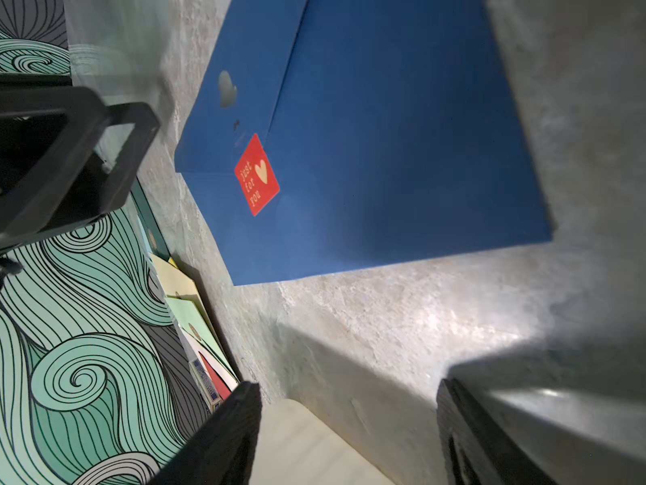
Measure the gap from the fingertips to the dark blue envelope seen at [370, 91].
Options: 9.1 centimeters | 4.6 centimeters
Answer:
9.1 centimeters
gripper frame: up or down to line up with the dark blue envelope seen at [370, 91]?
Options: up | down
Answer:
up
